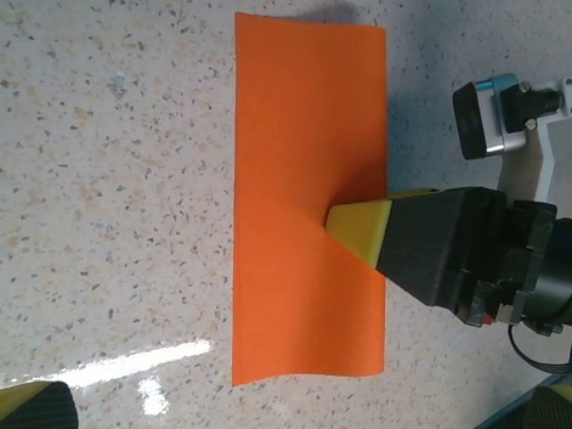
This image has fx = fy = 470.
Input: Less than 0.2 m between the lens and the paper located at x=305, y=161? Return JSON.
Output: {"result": false}
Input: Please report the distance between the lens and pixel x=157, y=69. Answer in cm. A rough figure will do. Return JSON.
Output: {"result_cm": 20}
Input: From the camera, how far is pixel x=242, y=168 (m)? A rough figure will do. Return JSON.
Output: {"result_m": 0.24}
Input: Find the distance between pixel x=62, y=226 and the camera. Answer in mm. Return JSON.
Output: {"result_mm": 185}
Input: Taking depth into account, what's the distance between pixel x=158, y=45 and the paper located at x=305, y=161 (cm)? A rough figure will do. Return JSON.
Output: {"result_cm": 9}
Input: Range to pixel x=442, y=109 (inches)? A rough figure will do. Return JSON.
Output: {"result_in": 14}
